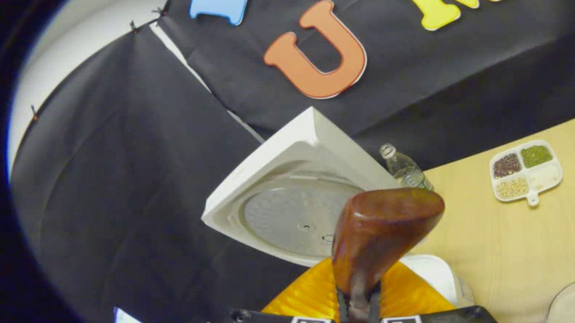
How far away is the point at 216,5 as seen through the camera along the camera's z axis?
2.097ft

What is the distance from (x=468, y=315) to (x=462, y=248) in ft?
1.342

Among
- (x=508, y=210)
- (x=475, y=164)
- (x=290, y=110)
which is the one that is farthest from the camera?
(x=290, y=110)

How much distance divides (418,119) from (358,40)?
1.020 feet

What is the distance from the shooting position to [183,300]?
80.0 cm

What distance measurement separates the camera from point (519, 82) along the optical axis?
343mm

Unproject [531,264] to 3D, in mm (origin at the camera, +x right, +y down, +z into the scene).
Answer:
(361, 196, 177)

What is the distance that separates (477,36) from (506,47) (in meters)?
0.087

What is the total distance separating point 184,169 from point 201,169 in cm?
9.1

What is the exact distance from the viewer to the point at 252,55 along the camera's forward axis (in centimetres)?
69.0

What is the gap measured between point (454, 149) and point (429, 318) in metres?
0.689

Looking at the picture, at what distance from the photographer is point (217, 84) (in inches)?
30.02

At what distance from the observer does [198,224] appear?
1.053 metres

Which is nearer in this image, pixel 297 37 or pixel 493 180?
pixel 493 180

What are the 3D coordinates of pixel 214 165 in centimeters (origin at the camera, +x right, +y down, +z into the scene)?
(-30.2, 1.6, 92.5)

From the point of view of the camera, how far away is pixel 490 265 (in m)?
0.249

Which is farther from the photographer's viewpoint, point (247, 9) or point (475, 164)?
point (247, 9)

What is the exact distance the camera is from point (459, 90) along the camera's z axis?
46.9 cm

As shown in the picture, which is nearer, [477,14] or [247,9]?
[477,14]

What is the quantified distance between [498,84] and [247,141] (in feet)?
2.698

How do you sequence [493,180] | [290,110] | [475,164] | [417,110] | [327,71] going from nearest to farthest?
[493,180]
[475,164]
[417,110]
[327,71]
[290,110]

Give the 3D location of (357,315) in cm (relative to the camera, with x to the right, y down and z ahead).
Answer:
(2.3, 7.3, 7.5)

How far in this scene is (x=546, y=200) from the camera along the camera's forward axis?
0.220 meters
